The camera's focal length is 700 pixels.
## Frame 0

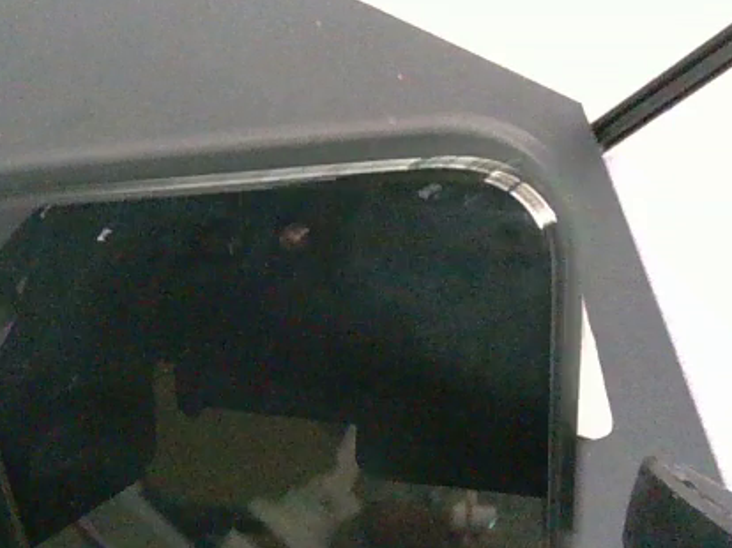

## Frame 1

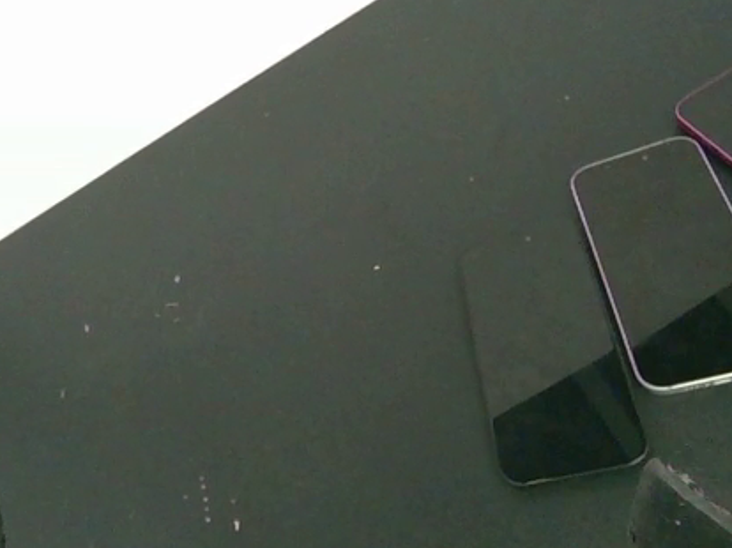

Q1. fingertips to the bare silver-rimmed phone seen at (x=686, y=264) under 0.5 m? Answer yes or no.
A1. Yes

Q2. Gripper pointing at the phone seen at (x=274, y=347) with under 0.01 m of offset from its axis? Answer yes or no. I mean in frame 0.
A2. No

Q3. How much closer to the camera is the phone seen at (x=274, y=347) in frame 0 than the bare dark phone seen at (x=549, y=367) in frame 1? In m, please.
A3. 0.274

